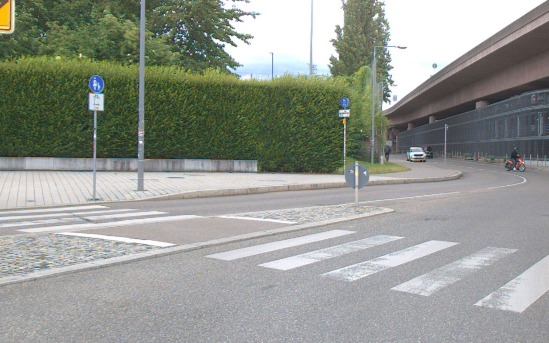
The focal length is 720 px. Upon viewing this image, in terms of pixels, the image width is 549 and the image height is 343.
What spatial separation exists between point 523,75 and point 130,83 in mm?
53842

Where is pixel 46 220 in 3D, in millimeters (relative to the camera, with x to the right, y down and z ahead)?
(-4327, 888, 13842)

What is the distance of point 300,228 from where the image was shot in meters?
13.0

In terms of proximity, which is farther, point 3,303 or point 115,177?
point 115,177

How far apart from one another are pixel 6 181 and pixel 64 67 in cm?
686

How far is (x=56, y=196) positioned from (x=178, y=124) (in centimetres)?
1094

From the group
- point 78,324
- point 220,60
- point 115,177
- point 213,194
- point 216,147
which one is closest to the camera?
point 78,324

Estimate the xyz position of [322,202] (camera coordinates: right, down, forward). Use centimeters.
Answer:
(126, 78, 1906)

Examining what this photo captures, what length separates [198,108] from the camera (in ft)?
96.6

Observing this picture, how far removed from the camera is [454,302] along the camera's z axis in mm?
7182

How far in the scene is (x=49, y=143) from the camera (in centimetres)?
2763

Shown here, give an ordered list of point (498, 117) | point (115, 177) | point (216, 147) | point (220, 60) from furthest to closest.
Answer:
point (498, 117) > point (220, 60) > point (216, 147) > point (115, 177)

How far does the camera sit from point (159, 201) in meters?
18.6

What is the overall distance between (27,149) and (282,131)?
10283 millimetres

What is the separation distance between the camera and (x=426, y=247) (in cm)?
1092

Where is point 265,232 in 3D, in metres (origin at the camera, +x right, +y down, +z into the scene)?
(-0.15, 0.98, 12.20)

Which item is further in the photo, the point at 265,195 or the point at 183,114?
the point at 183,114

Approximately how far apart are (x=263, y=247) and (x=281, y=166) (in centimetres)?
2133

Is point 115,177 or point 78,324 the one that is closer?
point 78,324

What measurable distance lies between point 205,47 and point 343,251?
24232mm

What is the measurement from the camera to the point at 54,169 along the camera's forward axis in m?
27.6

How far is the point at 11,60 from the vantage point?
101ft

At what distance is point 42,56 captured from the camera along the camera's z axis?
3040 cm
